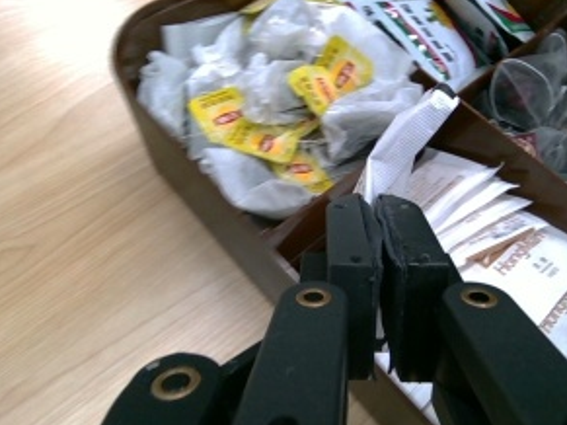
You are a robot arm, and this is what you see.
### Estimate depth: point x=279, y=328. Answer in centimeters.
6.5

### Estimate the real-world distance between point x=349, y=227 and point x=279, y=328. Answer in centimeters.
3.4

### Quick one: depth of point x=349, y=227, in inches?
3.6

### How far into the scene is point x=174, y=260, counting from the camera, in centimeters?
21.3

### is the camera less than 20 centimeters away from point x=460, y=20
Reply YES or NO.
NO.

